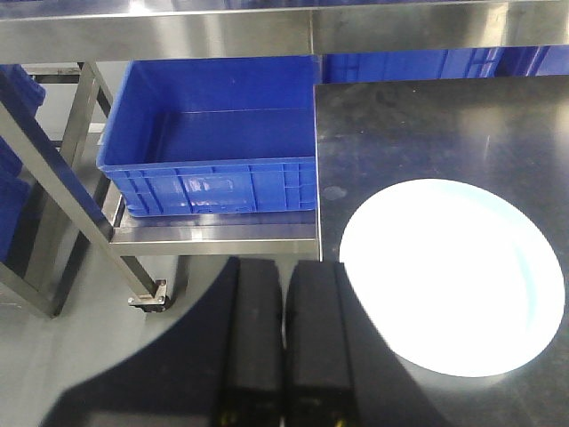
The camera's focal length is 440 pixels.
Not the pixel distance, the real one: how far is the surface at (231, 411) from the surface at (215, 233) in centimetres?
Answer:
88.0
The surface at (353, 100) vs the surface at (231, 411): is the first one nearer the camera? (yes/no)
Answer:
no
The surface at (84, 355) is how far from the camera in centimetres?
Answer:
125.9
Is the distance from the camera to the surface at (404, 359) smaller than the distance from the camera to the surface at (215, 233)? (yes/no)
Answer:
yes
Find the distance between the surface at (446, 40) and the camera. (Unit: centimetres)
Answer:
50.4
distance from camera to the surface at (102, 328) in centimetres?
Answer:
130.1
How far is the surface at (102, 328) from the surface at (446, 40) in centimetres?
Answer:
121.1
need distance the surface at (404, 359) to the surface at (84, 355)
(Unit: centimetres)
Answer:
117.4
